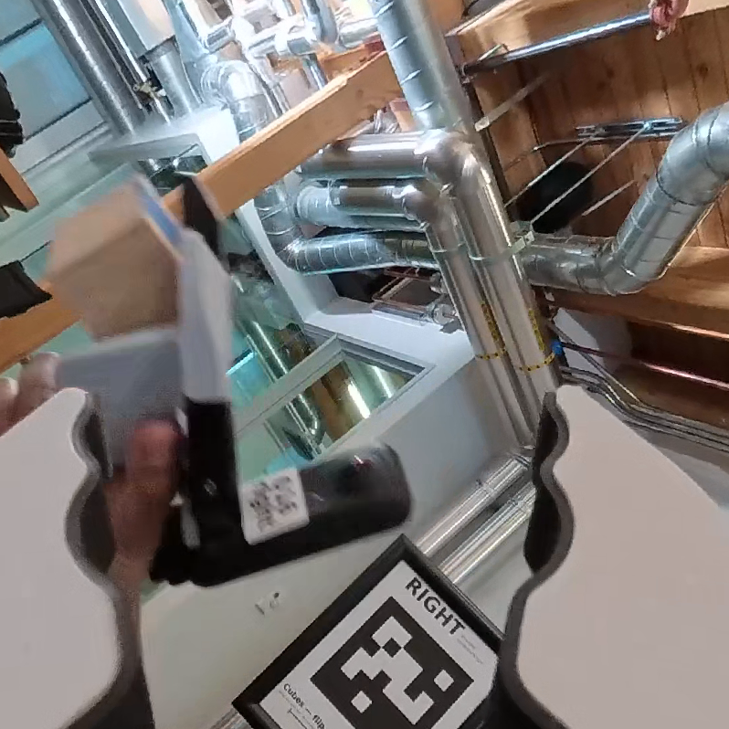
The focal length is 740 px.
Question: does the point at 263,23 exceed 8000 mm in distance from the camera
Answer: Nope.

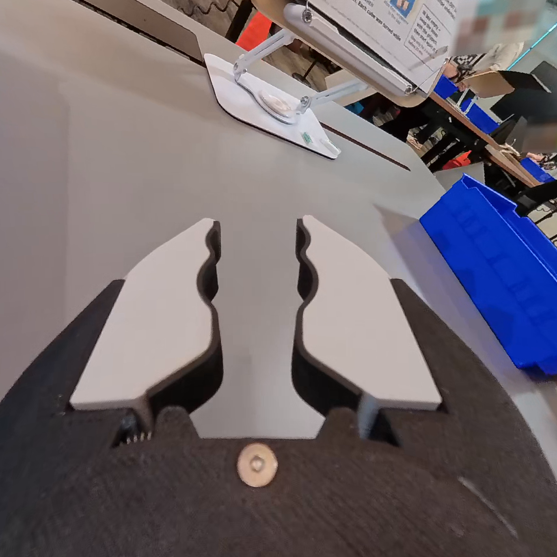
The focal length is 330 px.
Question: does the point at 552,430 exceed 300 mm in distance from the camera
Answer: Yep.

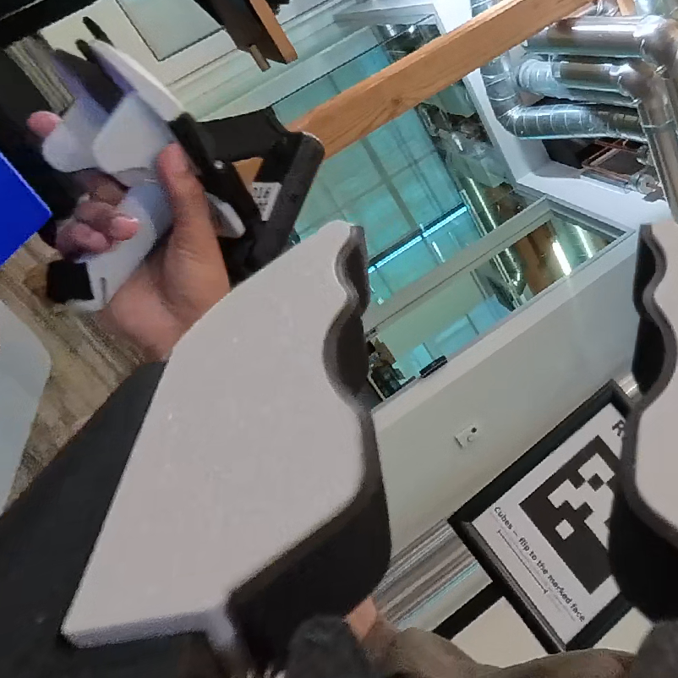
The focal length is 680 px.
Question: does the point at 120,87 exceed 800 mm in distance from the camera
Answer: Nope.

